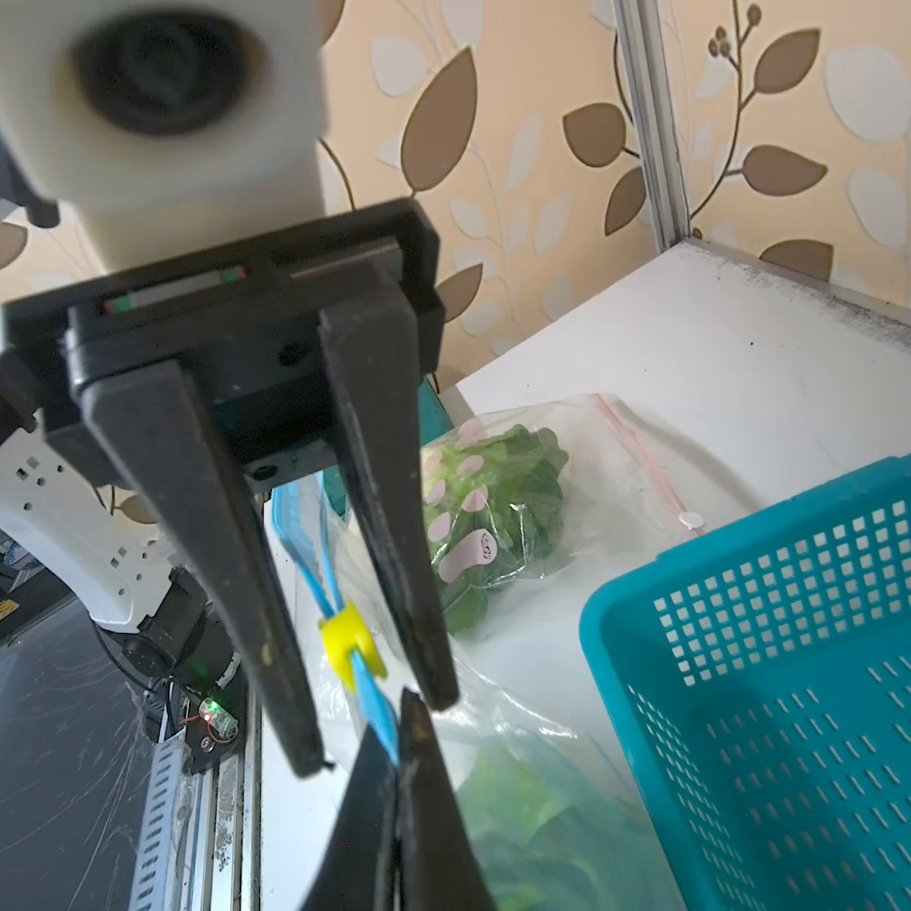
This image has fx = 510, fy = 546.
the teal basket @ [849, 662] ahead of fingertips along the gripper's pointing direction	6.7 inches.
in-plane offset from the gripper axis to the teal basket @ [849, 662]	Right 11.3 inches / down 6.6 inches.
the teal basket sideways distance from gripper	Right 11.3 inches.
